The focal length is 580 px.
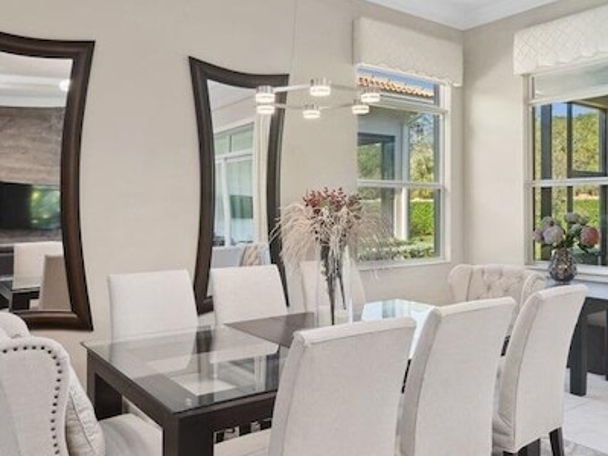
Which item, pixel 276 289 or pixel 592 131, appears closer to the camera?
pixel 276 289

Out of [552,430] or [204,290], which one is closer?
[552,430]

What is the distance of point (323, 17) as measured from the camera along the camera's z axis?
15.5ft

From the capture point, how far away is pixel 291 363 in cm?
156

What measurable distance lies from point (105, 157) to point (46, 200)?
0.45 metres

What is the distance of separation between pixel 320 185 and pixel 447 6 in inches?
85.8

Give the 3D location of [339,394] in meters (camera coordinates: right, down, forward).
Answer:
(0.10, 0.48, 1.66)

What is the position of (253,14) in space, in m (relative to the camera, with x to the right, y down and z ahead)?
(-0.37, -1.56, 4.32)

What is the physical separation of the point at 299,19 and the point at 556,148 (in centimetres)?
252

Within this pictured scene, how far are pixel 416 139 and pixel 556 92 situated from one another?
4.06 feet

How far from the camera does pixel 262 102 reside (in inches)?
117

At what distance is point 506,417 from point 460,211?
140 inches

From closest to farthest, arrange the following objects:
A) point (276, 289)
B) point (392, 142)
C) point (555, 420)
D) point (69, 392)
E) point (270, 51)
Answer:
point (69, 392)
point (555, 420)
point (276, 289)
point (270, 51)
point (392, 142)

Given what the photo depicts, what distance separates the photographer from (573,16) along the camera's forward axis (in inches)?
191

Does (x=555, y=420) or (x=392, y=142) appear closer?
(x=555, y=420)

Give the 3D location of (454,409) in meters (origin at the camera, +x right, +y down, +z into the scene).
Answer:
(0.55, 0.66, 2.11)

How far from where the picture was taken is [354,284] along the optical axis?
12.2 ft

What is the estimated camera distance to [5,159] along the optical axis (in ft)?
10.7

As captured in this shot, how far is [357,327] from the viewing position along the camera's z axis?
5.39 feet

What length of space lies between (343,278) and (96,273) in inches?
64.2

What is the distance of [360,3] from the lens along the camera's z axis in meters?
4.97

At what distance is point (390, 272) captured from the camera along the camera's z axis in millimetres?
5201

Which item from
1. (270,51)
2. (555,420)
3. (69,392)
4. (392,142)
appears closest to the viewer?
(69,392)
